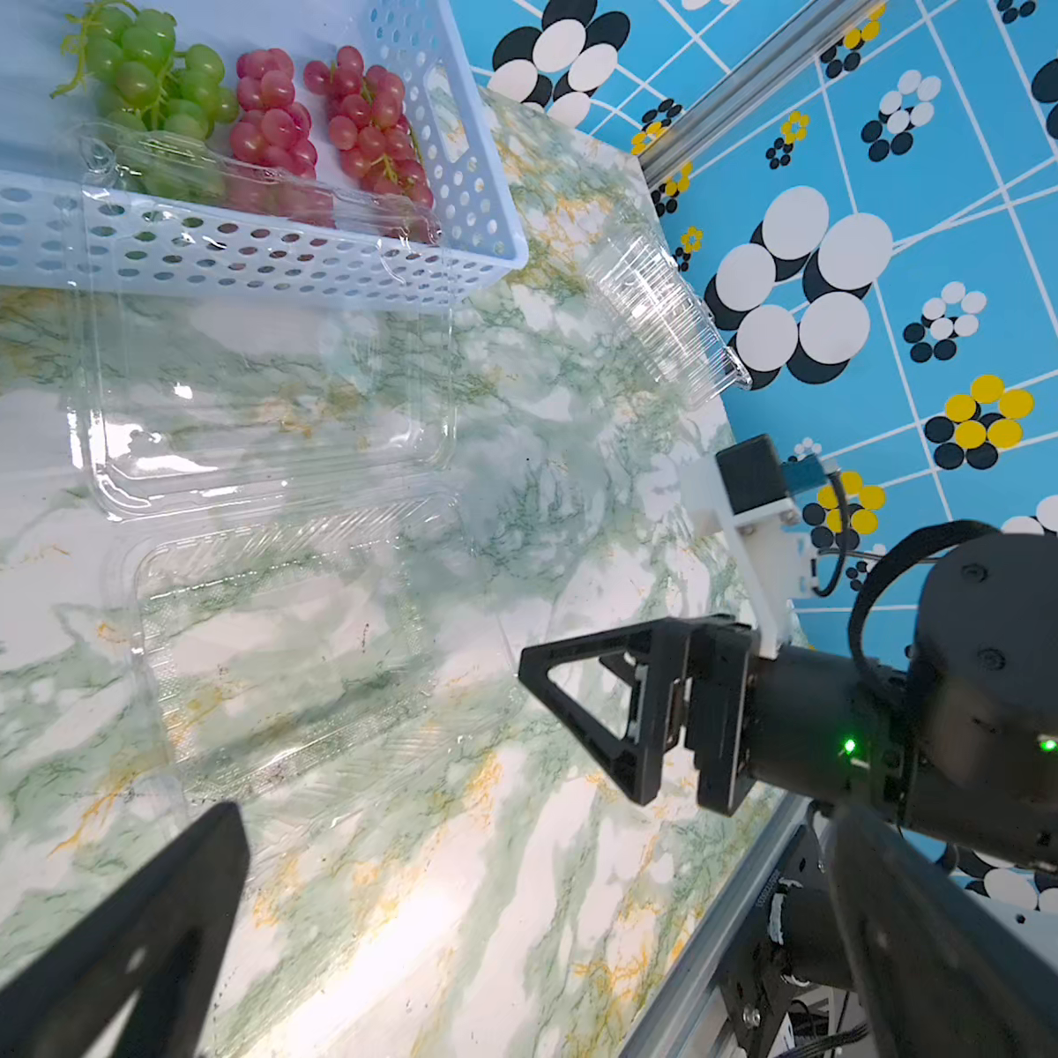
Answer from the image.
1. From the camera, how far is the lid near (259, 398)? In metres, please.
Approximately 0.330 metres
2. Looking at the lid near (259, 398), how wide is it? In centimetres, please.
Approximately 22.3 centimetres
